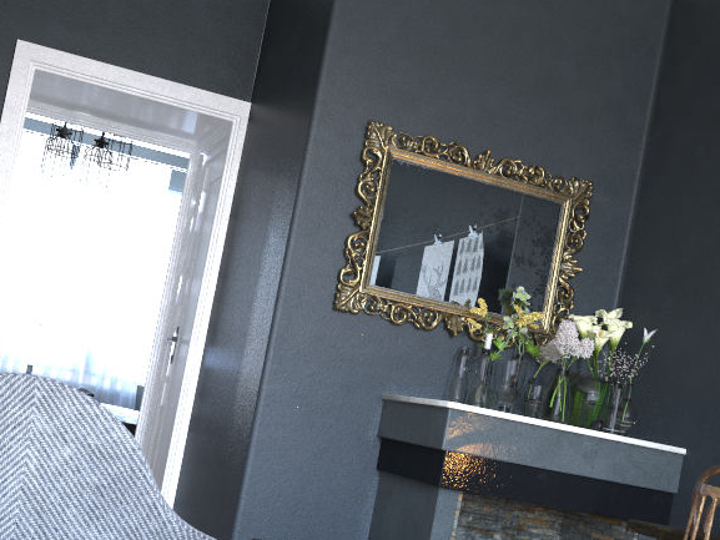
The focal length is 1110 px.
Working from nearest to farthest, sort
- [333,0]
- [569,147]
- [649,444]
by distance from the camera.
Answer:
1. [649,444]
2. [333,0]
3. [569,147]

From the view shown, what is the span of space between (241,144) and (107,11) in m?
0.88

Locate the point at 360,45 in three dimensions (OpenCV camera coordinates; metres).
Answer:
(0.00, -0.89, 4.49)

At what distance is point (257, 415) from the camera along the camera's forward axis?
4.25 metres

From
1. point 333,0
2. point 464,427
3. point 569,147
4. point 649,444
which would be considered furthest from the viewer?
point 569,147

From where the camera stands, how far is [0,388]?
2.04m

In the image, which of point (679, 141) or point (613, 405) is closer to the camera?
point (613, 405)

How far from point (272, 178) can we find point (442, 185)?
738 millimetres

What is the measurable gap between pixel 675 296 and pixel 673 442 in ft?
1.94

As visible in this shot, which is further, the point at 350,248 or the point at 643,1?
the point at 643,1

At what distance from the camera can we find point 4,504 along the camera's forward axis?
2.01m

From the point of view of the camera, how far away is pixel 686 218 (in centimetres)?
455

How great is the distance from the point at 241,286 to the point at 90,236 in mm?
5096

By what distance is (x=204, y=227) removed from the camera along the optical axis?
19.8 ft

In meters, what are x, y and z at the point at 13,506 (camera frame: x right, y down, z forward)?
(-0.65, 0.45, 2.02)

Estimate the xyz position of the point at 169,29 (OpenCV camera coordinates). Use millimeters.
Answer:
(-923, -1158, 5382)

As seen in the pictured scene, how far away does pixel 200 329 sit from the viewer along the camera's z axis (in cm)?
530

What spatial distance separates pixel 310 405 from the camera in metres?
4.33

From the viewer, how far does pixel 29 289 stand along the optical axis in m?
9.40

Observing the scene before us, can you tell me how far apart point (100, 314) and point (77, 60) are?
15.5 ft

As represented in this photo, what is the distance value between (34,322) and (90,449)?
7.69 meters

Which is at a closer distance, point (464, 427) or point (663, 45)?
point (464, 427)

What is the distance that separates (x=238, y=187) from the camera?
5329 mm
